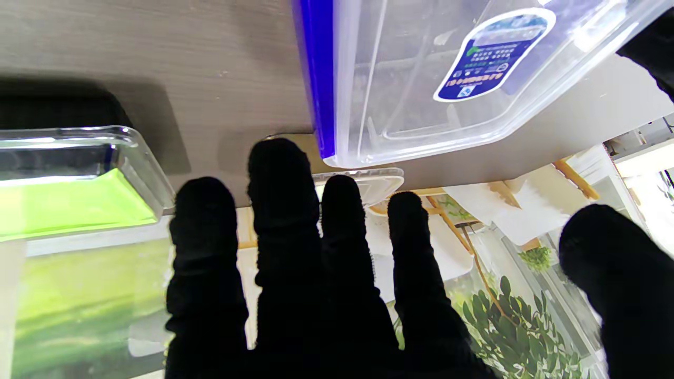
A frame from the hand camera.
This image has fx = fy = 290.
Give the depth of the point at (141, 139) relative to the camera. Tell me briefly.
About 19.0 cm from the camera.
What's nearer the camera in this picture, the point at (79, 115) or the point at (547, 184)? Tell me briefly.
Closer: the point at (79, 115)
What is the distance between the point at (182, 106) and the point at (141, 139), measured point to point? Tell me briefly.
Somewhere around 3.9 cm.
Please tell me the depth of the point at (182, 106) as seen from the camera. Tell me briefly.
The depth is 21.2 cm.
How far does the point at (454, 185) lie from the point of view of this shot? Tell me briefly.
72.8 cm, roughly.
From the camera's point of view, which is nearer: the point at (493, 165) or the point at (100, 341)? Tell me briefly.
The point at (100, 341), it seems.
